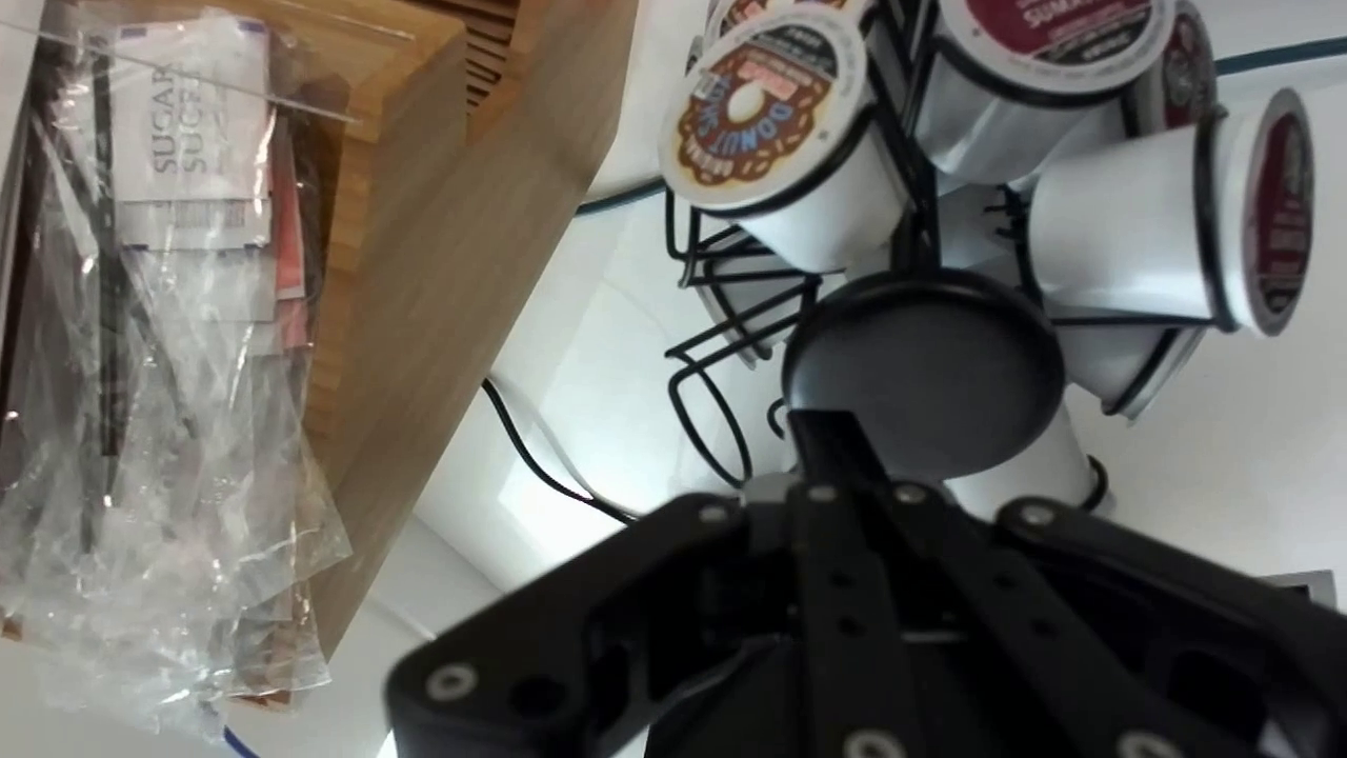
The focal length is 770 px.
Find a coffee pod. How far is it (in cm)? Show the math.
Position in the image: (773, 159)
Edge pixels: (666, 180), (872, 121)
Span in the image = sqrt((872 - 666)^2 + (180 - 121)^2) = 214 px
True span ≈ 4.7 cm
Distance from the camera = focal length * true span / span in the image = 770 * 4.7 / 214 = 16.9 cm
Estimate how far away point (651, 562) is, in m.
0.107
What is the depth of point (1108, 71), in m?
0.165
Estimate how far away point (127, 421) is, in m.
0.235
